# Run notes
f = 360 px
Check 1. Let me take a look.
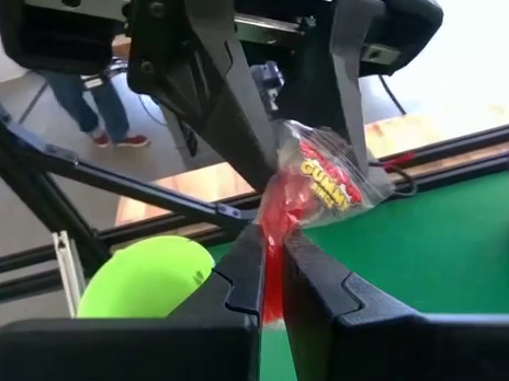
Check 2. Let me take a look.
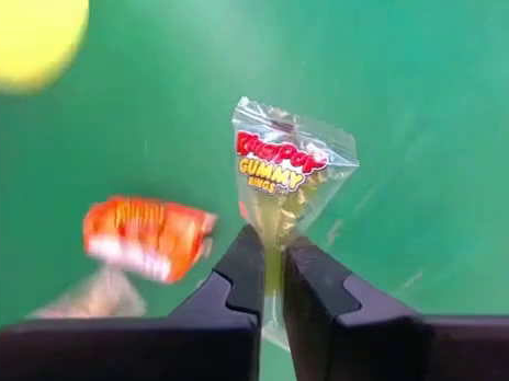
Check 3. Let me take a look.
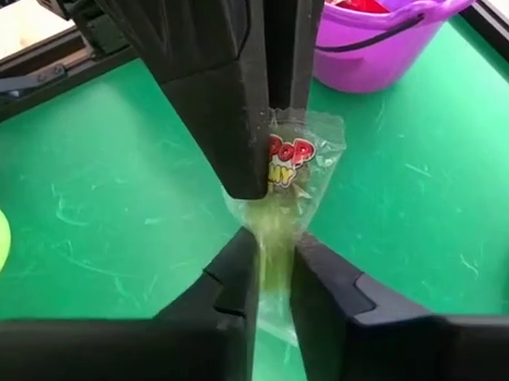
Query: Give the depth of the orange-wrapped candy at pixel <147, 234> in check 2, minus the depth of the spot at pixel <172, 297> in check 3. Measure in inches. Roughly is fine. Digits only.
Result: -5
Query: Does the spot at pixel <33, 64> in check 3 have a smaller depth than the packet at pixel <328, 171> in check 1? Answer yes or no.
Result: no
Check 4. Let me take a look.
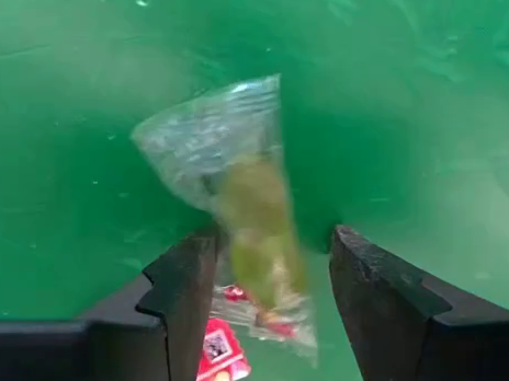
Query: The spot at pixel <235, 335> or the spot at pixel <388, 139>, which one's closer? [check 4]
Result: spot at pixel <388, 139>
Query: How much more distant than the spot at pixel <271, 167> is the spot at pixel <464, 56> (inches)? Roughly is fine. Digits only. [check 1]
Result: 86
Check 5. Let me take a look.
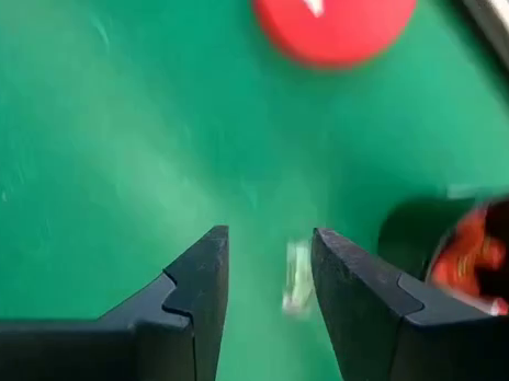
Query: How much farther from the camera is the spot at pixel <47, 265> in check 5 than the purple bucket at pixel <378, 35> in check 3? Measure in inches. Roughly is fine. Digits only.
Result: 3
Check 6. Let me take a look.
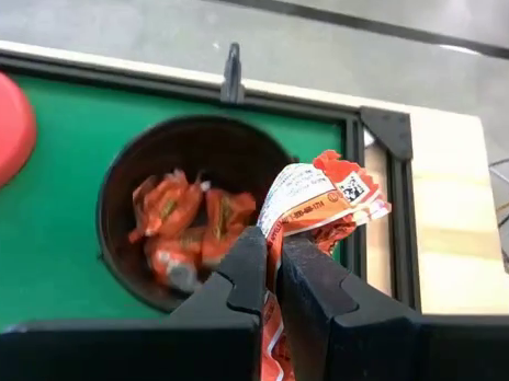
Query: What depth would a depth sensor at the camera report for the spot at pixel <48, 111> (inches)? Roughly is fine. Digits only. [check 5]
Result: 13
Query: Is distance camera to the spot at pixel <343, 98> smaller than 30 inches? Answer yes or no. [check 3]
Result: yes
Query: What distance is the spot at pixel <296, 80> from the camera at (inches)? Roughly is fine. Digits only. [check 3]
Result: 4
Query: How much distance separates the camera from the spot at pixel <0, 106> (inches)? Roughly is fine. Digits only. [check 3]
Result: 15
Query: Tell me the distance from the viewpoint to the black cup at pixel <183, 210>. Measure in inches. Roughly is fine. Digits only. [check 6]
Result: 13
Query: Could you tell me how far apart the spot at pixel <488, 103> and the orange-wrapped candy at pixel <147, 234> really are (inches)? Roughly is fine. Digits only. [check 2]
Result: 7
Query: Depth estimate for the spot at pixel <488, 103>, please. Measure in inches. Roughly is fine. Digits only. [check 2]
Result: 6
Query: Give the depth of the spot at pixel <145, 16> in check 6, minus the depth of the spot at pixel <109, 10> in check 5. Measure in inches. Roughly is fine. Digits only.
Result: 45
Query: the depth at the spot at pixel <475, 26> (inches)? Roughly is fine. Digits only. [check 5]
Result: 13
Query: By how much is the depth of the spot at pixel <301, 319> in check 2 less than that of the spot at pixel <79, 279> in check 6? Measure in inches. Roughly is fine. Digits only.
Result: 10
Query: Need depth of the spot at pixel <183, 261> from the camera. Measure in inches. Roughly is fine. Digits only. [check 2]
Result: 7
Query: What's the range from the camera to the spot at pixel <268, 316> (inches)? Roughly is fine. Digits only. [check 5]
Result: 14
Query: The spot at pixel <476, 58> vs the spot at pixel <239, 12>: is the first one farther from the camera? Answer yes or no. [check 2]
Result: no
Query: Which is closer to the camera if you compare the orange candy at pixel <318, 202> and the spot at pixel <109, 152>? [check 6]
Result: orange candy at pixel <318, 202>
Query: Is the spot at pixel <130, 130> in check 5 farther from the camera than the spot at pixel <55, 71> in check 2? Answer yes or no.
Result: yes
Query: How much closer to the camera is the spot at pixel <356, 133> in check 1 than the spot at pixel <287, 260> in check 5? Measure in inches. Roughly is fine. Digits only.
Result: 9
